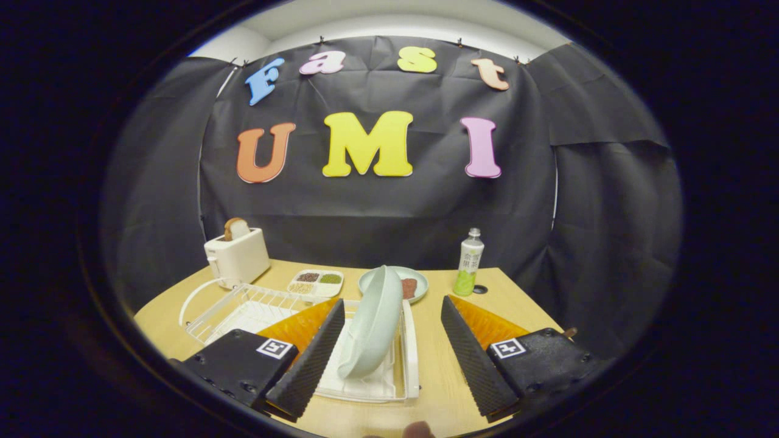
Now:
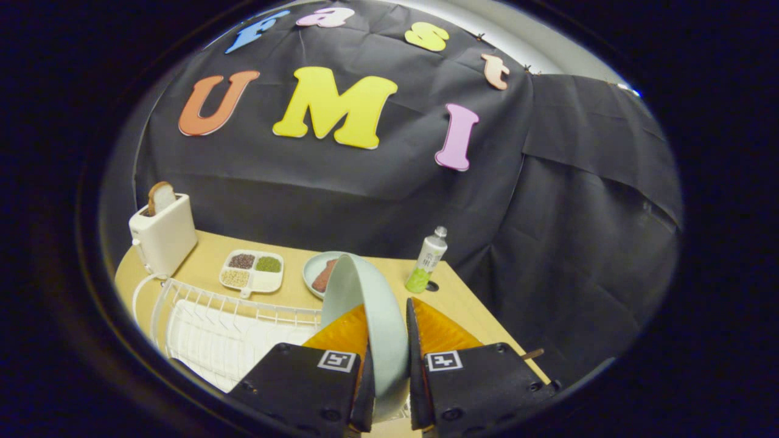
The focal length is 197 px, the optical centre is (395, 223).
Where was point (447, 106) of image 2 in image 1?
[461, 121]
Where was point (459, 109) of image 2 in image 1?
[474, 120]
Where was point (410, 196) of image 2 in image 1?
[455, 211]
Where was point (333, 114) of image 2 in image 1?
[367, 152]
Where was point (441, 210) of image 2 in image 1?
[488, 220]
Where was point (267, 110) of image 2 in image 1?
[313, 156]
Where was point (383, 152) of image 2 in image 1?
[418, 176]
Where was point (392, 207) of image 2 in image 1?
[441, 223]
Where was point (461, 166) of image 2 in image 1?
[493, 173]
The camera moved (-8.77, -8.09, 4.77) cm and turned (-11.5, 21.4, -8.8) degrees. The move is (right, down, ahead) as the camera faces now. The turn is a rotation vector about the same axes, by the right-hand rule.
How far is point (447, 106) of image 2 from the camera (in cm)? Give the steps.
Match in image 1: (461, 121)
Lens distortion: too large to triangulate
Estimated depth: about 59.5 cm
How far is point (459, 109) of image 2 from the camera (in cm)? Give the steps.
Match in image 1: (474, 120)
Lens distortion: too large to triangulate
Estimated depth: about 61.3 cm
